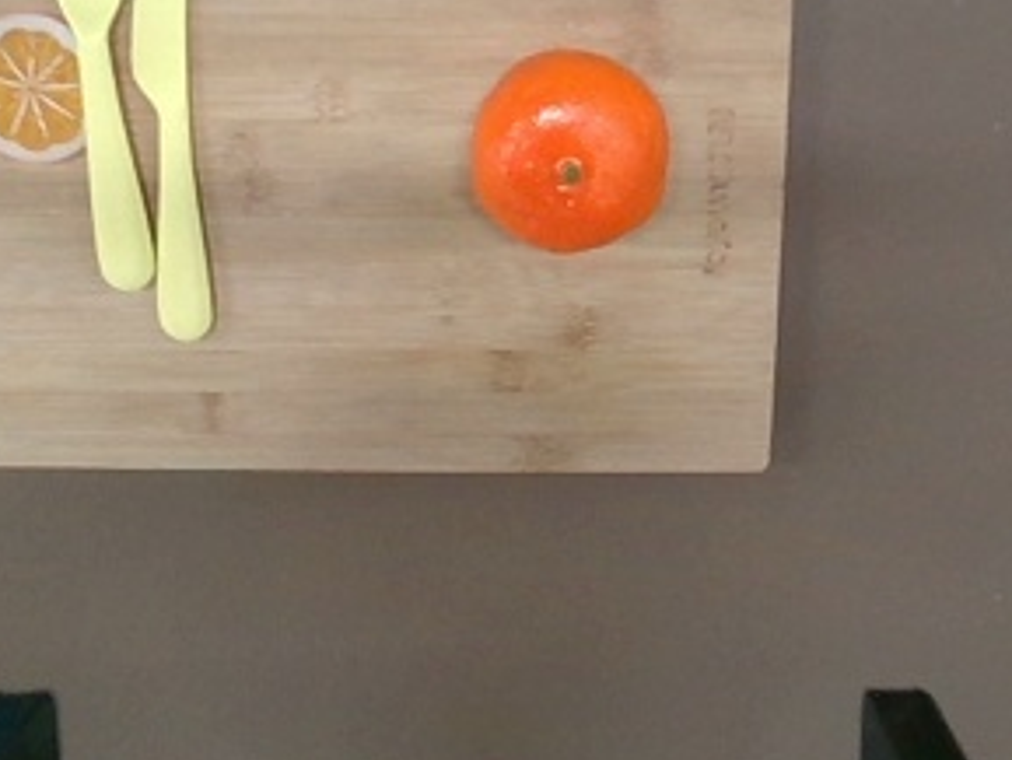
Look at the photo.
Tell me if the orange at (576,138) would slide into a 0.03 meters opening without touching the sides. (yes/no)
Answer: no
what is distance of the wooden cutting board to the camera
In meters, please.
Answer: 0.554 meters
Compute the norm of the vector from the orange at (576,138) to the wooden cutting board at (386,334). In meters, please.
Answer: 0.131 meters
